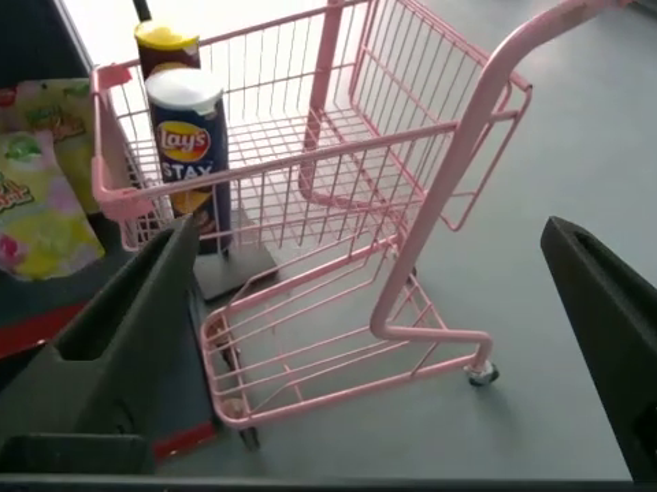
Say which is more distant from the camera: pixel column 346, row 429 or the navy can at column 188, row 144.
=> pixel column 346, row 429
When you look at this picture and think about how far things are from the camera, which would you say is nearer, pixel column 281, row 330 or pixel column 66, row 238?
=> pixel column 66, row 238
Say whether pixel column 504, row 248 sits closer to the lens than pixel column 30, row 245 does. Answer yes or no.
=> no
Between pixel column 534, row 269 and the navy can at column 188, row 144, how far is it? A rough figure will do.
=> 46 in
